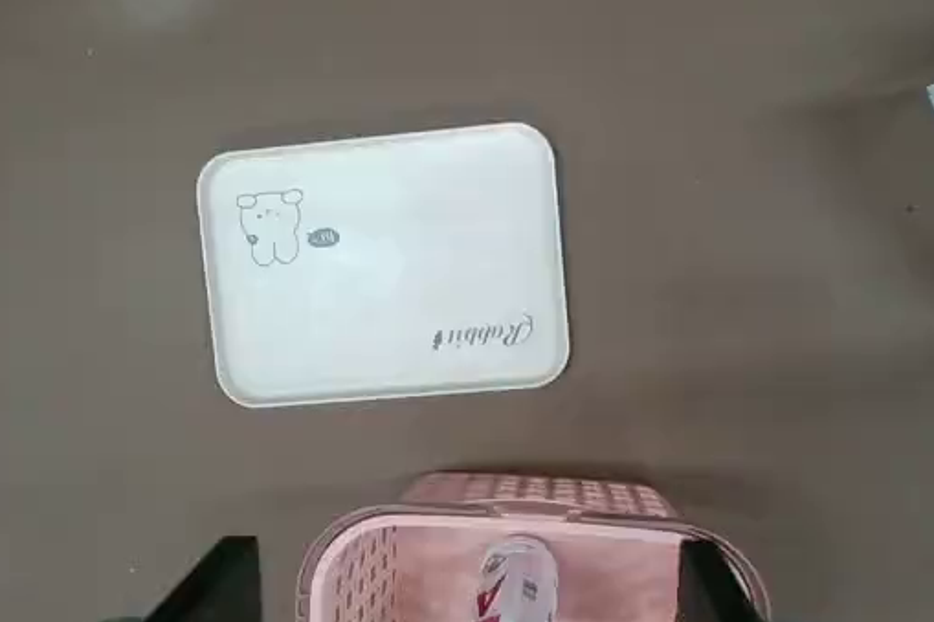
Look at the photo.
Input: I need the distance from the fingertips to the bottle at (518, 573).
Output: Approximately 404 mm
